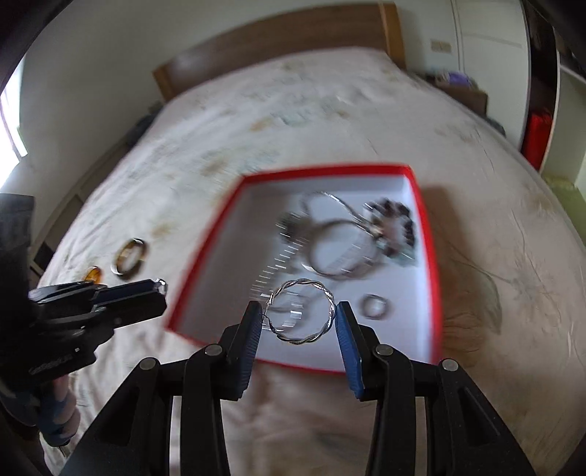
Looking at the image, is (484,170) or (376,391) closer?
(376,391)

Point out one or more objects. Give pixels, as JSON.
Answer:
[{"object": "twisted silver hoop", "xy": [300, 316]}, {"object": "wooden headboard", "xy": [274, 47]}]

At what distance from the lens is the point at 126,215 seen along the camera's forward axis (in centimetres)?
39.0

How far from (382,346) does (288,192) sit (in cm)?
22.3

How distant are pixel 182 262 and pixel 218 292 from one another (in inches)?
3.11

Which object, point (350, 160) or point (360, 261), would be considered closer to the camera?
point (360, 261)

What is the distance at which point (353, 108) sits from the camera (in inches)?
17.46

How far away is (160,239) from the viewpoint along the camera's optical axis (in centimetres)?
29.4

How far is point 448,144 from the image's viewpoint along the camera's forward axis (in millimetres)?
263

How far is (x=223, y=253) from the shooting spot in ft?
0.76

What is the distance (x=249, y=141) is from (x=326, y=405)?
46.9 centimetres

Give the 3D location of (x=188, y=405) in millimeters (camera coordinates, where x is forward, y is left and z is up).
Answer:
(48, 32, -45)

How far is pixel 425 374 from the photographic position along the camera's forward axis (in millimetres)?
63

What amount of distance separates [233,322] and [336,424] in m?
0.12

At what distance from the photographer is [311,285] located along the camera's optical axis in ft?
0.63

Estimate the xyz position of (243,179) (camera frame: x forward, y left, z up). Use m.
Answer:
(0.260, 0.066, 0.085)

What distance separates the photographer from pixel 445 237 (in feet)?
0.59

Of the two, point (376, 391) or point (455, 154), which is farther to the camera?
point (455, 154)
